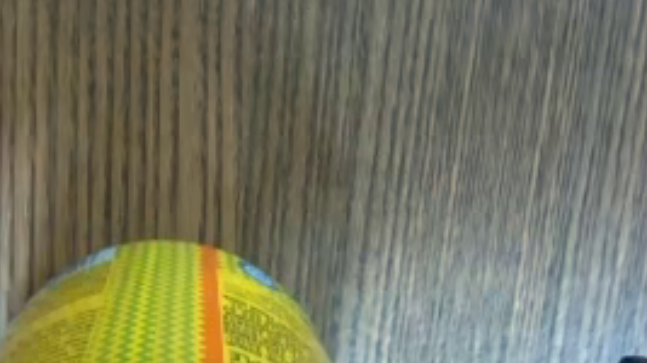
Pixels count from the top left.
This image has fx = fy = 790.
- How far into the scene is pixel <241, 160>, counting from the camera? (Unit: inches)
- 5.4 in
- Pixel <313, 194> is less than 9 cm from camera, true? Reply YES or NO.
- NO
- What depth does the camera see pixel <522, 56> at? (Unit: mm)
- 141 mm
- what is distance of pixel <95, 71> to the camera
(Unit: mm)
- 132 mm
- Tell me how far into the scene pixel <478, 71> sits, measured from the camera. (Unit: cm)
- 14.1 cm
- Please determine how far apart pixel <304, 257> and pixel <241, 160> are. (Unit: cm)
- 2.1 cm
